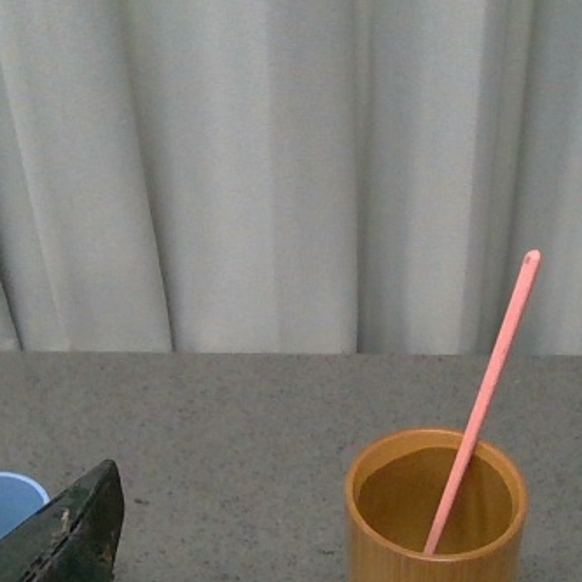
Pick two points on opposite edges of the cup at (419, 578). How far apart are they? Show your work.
Real size ≈ 7.2 cm
Edges: (350, 578), (514, 578)
Size in the image = 514 − 350 = 164 px
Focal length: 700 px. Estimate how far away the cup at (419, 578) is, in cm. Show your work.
Depth = focal length × real size ÷ size in the image = 700 × 7.2 ÷ 164 = 30.7 cm
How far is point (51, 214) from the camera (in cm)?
56.4
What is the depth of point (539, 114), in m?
0.580
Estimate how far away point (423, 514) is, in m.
0.345
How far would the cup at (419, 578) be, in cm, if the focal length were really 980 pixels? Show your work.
Depth = focal length × real size ÷ size in the image = 980 × 7.2 ÷ 164 = 43.0 cm
